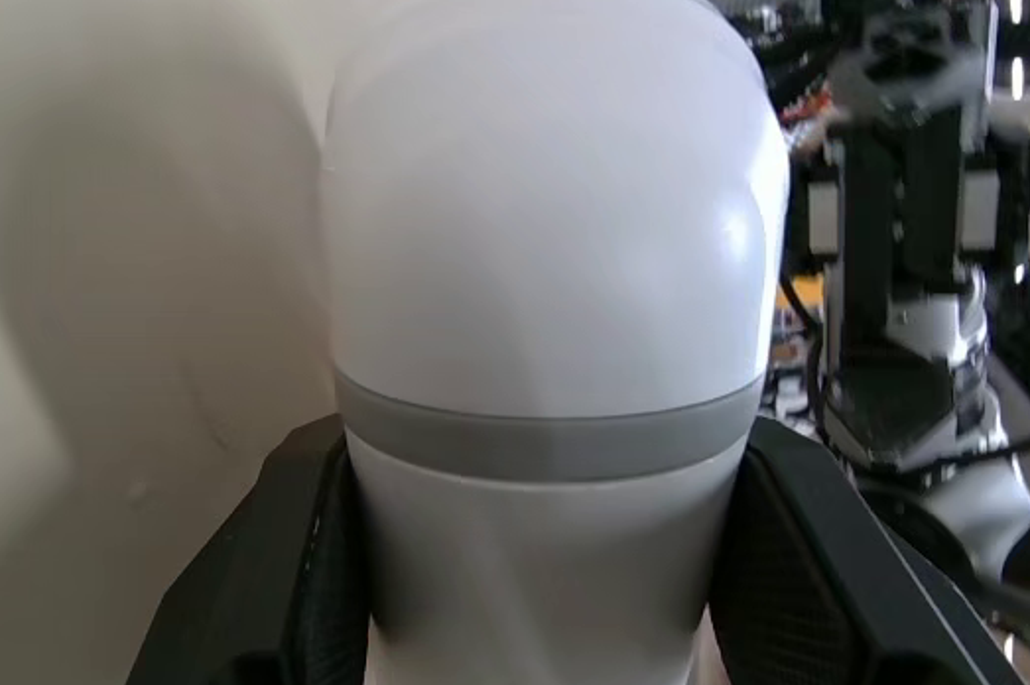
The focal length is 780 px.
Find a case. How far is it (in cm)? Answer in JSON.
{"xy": [552, 367], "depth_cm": 6.3}
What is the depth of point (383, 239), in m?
0.065
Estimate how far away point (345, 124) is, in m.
0.070
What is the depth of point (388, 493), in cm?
7.3
